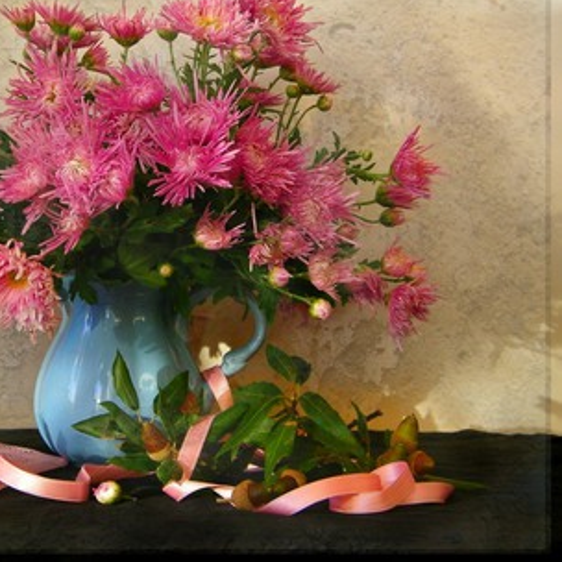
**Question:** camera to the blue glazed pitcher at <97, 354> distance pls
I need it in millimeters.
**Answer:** From the lens, the blue glazed pitcher at <97, 354> is about 1214mm away.

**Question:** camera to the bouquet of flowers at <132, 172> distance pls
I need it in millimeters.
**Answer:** From the lens, the bouquet of flowers at <132, 172> is about 1109mm away.

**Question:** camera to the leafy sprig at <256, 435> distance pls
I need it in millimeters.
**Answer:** From the lens, the leafy sprig at <256, 435> is about 1112mm away.

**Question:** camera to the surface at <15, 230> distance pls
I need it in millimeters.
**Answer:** From the lens, the surface at <15, 230> is about 1161mm away.

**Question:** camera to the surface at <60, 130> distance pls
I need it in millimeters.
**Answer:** From the lens, the surface at <60, 130> is about 1122mm away.

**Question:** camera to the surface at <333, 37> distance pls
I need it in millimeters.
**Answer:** From the lens, the surface at <333, 37> is about 1452mm away.

